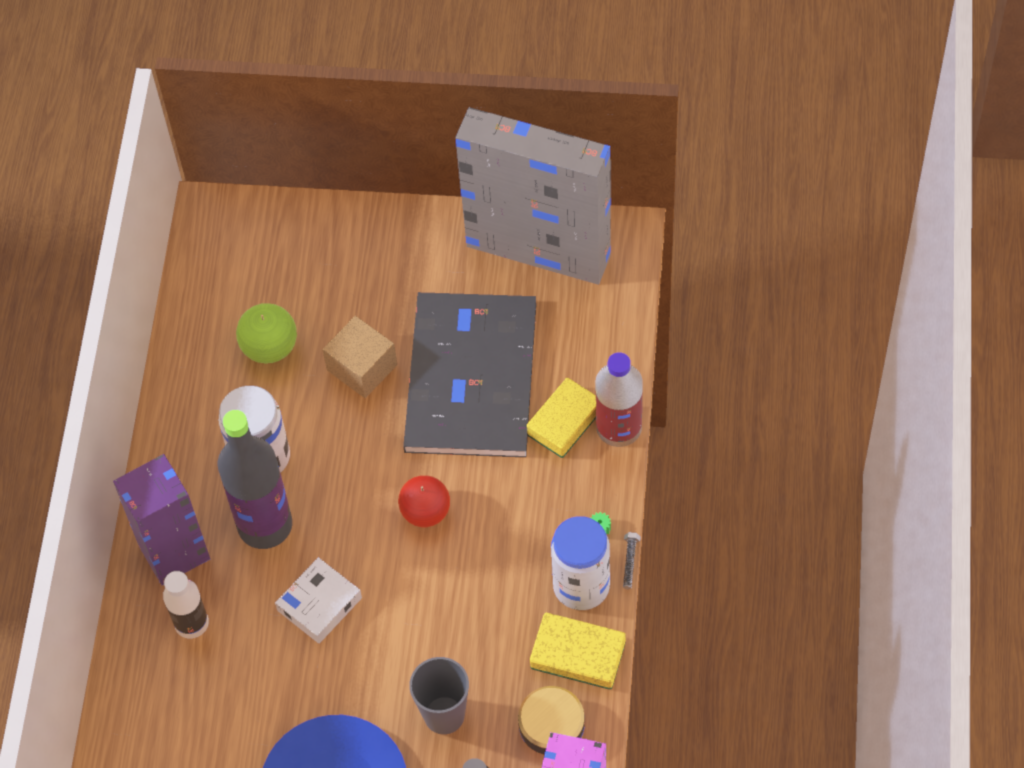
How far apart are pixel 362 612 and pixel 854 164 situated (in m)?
1.696

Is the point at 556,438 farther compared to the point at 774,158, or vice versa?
the point at 774,158

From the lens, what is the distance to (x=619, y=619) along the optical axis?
3293mm

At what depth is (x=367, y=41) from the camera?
478.3 cm

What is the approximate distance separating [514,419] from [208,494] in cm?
43.1

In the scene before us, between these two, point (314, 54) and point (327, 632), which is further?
point (314, 54)

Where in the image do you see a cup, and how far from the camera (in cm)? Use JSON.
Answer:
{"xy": [440, 693], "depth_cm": 323.6}

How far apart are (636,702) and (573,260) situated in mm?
937

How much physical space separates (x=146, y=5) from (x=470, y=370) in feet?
5.547

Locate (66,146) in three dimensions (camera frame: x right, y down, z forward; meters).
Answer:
(-0.839, -0.447, 4.692)

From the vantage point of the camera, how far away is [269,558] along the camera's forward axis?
335.4 centimetres

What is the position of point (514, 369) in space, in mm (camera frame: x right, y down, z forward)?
(3, -20, 3458)

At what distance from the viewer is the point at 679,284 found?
14.757 ft

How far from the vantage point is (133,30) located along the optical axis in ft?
15.803

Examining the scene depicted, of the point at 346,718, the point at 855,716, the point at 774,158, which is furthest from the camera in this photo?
the point at 774,158

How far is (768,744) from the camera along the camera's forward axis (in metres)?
4.073

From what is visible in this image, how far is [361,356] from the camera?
11.246ft

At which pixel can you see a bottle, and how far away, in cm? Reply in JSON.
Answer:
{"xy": [619, 402], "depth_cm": 330.4}

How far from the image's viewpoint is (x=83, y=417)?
124.91 inches
